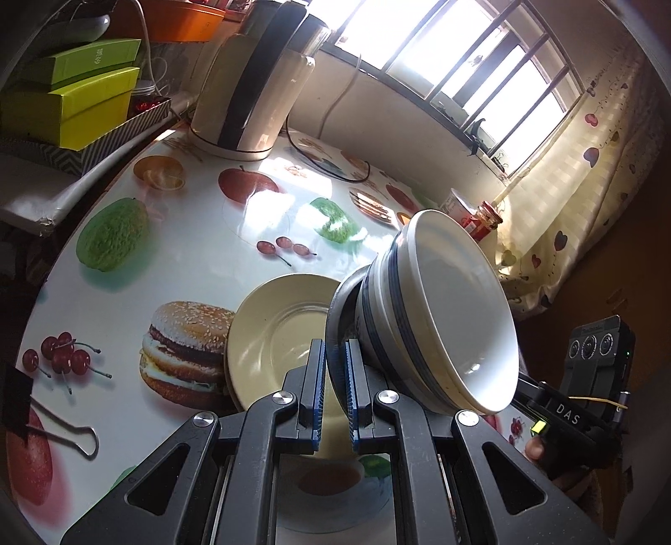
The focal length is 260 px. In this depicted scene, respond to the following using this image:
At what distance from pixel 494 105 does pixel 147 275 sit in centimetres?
89.1

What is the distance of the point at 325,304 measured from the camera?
0.712ft

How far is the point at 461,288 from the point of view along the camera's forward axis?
152 millimetres

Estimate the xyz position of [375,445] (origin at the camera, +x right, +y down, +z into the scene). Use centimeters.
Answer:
(1.2, 4.8, 6.4)

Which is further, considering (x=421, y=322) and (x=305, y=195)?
(x=305, y=195)

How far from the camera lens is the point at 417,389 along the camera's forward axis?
8.8cm

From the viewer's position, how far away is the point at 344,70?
0.44 m

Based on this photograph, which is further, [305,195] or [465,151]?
[465,151]

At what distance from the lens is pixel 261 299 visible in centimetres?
18.2

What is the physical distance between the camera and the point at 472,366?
0.435 ft

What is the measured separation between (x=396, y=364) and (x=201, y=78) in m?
0.67

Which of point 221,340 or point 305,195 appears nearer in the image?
point 221,340

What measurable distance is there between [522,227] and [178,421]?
84.8 cm

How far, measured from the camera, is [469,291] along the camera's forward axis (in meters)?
0.15

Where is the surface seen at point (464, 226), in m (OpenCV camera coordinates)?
(0.301, -0.126, 0.528)

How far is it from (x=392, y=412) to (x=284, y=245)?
0.752 feet

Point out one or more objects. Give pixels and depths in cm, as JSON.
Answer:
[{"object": "tilted blue-striped white ceramic bowls", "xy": [444, 315], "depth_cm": 14.7}, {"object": "grey metal plate", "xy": [342, 310], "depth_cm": 12.4}, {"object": "cream round saucer", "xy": [273, 335], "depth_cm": 17.9}]

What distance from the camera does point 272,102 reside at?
0.28 meters
